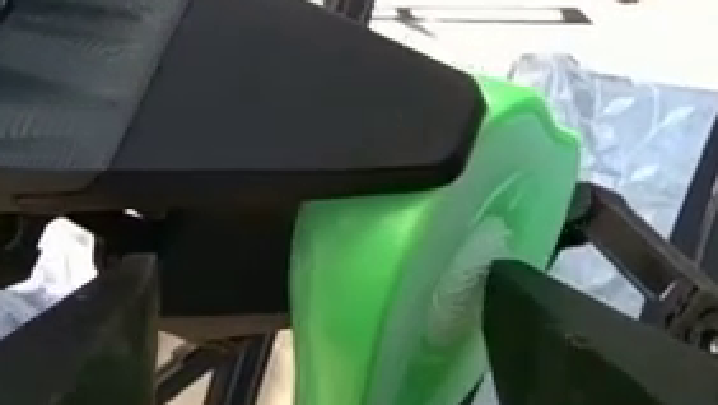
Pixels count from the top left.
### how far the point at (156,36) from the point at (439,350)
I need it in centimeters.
About 5 centimeters.

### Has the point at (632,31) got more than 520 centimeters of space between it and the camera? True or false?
False

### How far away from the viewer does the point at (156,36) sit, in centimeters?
Around 10 centimeters.

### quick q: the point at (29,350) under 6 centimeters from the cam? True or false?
False

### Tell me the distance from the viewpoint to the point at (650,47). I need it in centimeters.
The camera is 377 centimeters from the point at (650,47).

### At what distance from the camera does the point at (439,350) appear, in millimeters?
It's 107 millimeters away.

